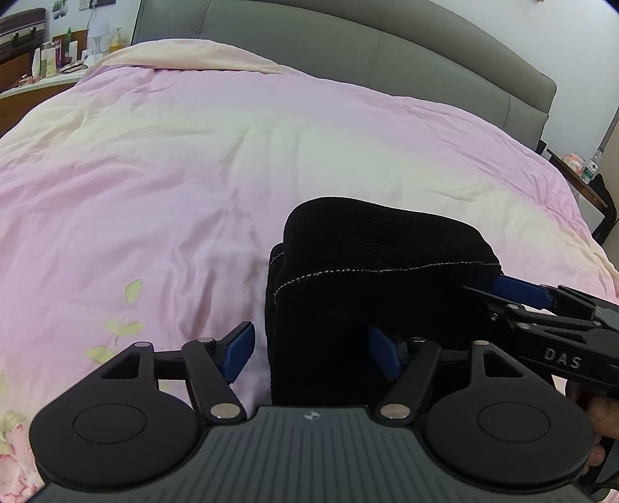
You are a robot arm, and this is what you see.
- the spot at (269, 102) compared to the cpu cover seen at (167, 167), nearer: Not in this picture.
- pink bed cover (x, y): (174, 174)
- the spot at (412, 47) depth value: 85.2 centimetres.
